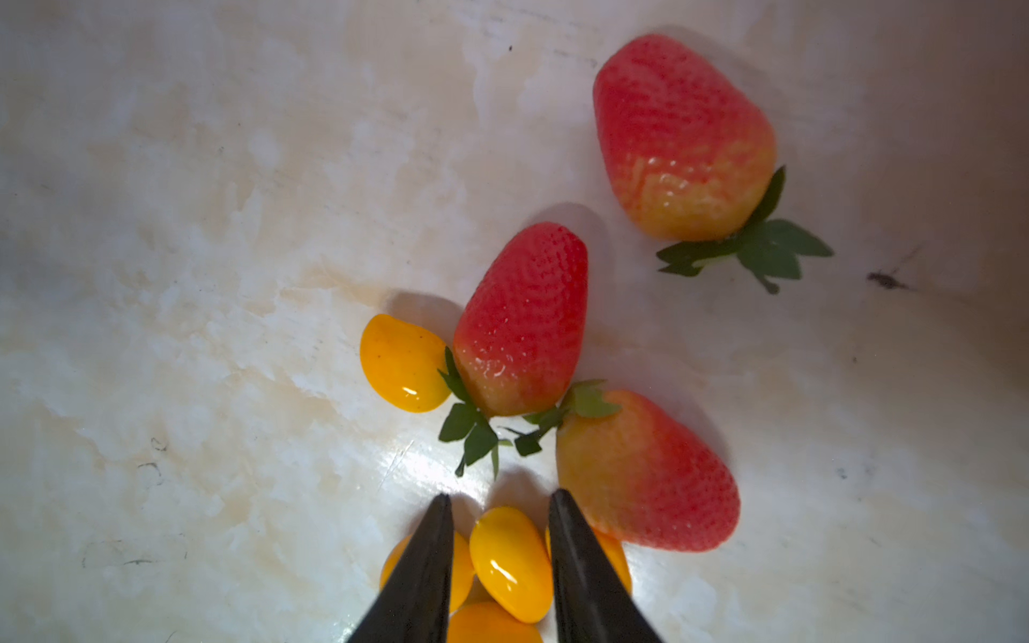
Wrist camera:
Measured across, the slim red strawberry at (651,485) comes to 0.039 m.
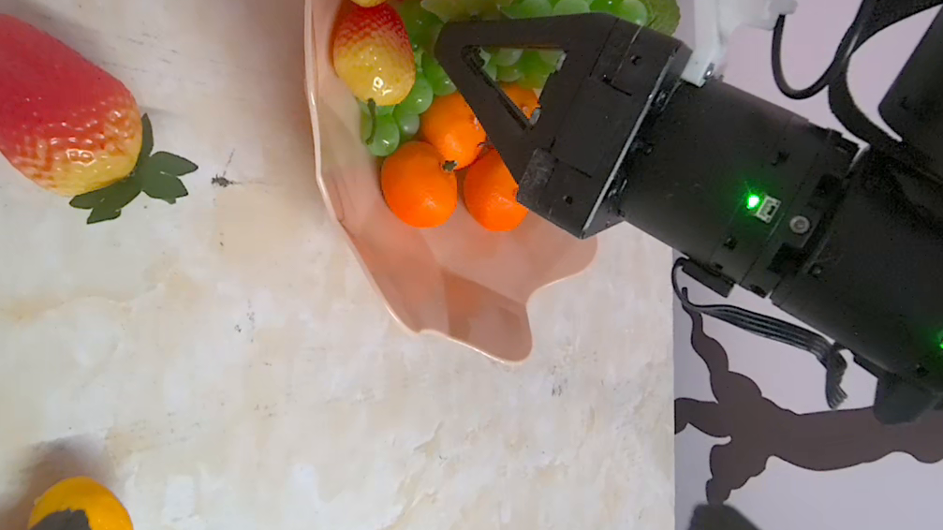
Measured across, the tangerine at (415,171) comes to 0.035 m.
